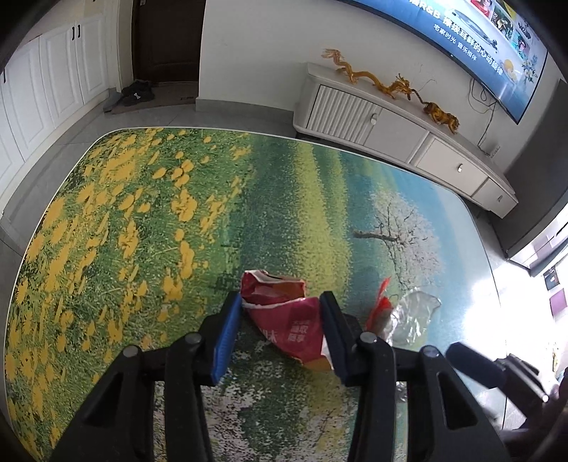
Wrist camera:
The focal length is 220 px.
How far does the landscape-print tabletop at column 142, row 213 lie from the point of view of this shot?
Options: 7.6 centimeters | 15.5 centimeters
15.5 centimeters
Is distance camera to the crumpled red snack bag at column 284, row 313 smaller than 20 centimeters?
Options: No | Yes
Yes
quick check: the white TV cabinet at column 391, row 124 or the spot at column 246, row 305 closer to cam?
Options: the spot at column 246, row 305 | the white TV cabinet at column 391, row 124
the spot at column 246, row 305
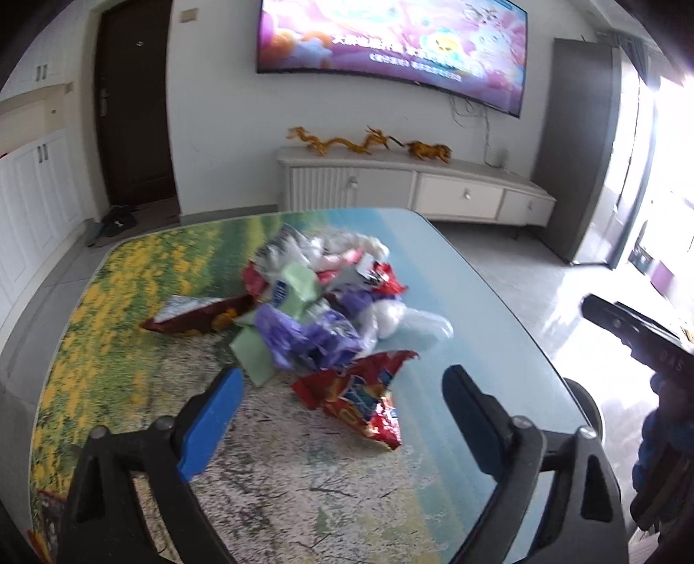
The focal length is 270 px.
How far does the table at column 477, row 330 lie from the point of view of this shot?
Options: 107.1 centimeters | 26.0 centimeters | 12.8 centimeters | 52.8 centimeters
26.0 centimeters
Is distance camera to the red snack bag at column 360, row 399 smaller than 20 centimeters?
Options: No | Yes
Yes
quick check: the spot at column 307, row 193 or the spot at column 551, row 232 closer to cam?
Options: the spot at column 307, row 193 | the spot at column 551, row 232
the spot at column 307, row 193
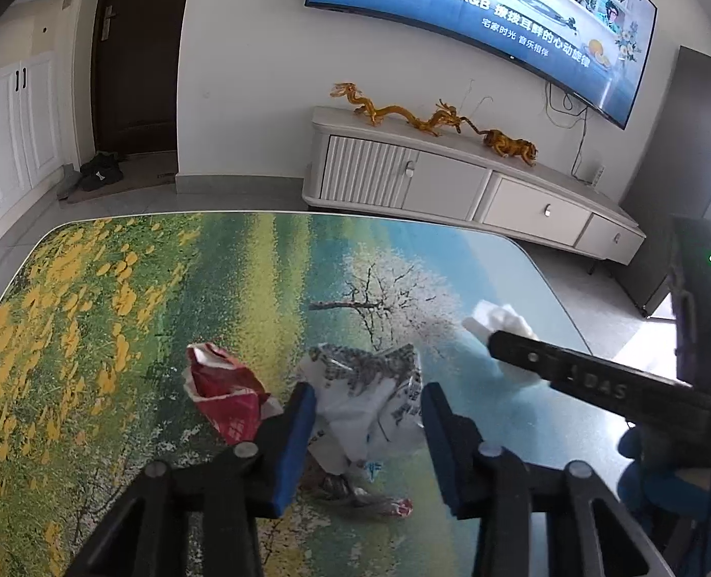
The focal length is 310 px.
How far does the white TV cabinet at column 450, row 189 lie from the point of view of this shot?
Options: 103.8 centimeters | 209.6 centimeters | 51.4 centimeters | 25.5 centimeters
103.8 centimeters
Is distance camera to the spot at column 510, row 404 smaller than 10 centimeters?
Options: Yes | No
No
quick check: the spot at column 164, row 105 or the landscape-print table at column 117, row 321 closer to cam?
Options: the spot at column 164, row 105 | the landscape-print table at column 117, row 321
the landscape-print table at column 117, row 321
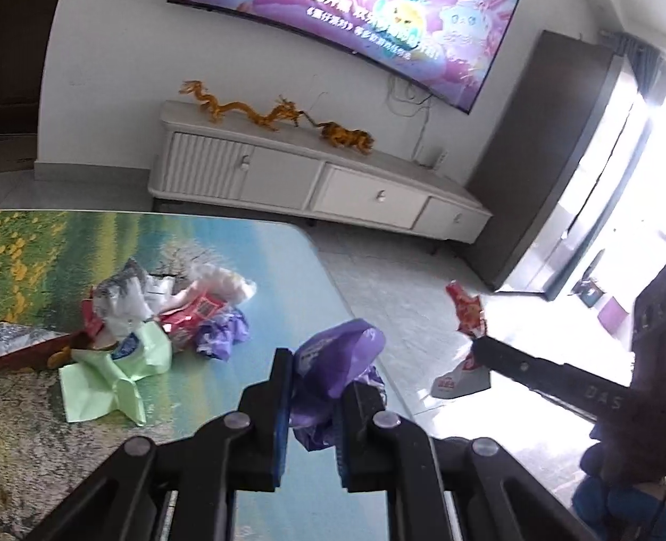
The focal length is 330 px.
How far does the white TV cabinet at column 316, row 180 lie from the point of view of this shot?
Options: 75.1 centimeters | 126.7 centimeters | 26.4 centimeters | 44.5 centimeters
126.7 centimeters
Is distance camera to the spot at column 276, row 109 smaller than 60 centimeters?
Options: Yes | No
No
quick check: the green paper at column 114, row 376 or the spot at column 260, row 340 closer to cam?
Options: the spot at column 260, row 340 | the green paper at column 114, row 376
the green paper at column 114, row 376
